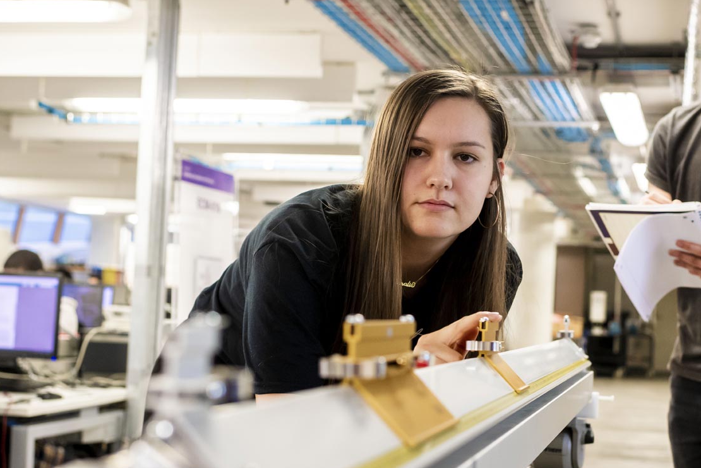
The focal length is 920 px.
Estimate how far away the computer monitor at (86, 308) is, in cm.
531.6
